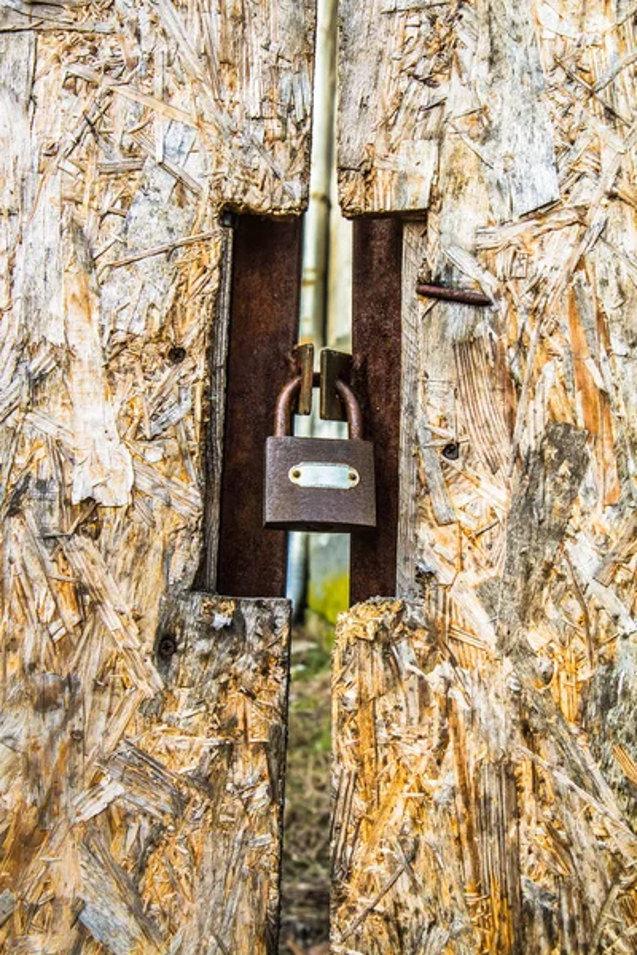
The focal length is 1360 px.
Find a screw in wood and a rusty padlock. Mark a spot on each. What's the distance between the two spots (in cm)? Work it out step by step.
Screw in wood: at (454, 295), depth ≈ 73.3 cm
Rusty padlock: at (319, 473), depth ≈ 72.5 cm
Offset in the image plane ≈ 12.1 cm
Depth offset = 73.3 − 72.5 = 0.8 cm
Straight-line distance = √(offset in the image plane² + depth offset²) = √(12.1² + 0.8²) = 12.1 cm
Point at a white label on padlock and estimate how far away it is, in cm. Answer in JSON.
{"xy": [324, 475], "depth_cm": 72.5}
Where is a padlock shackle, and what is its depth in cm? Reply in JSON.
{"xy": [289, 403], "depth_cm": 75.0}
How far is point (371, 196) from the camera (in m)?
0.742
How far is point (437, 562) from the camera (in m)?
0.730
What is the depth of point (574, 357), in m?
0.731
